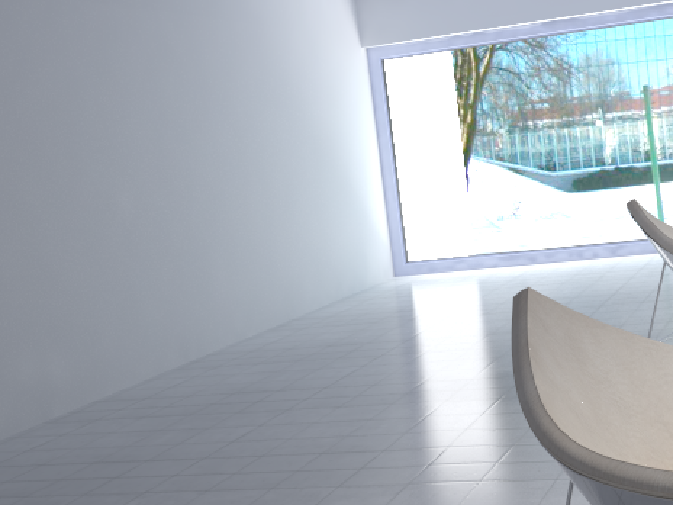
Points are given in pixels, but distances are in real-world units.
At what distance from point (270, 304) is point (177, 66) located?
183 centimetres

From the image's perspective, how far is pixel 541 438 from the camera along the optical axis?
8.12ft

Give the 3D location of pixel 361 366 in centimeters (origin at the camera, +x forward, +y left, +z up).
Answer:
(676, -13, -60)

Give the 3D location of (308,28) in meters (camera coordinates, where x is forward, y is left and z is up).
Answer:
(9.99, 0.21, 1.73)

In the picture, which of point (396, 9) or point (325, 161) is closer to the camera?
point (325, 161)

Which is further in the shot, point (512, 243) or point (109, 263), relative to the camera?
point (512, 243)

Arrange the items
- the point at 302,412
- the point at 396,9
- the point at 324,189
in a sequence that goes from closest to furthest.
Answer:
1. the point at 302,412
2. the point at 324,189
3. the point at 396,9

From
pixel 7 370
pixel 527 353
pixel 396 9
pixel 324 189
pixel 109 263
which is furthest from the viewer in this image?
pixel 396 9

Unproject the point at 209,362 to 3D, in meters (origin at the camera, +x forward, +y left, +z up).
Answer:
(7.62, 0.75, -0.65)

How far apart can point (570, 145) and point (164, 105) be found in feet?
18.4

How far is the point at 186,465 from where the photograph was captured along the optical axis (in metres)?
4.98

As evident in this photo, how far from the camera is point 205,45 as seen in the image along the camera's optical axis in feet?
27.3

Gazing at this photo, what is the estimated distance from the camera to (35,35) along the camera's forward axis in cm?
659

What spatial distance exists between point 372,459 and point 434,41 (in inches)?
269

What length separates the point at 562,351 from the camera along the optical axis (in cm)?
282

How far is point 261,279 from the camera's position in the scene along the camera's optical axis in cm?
879

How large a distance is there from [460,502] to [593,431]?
1.31m

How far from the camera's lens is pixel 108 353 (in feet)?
22.7

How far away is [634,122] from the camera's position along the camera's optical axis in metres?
12.1

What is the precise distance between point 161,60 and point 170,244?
1.11 m

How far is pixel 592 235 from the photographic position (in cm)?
1232

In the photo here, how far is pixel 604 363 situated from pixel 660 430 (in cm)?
20

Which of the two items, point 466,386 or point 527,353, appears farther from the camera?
point 466,386
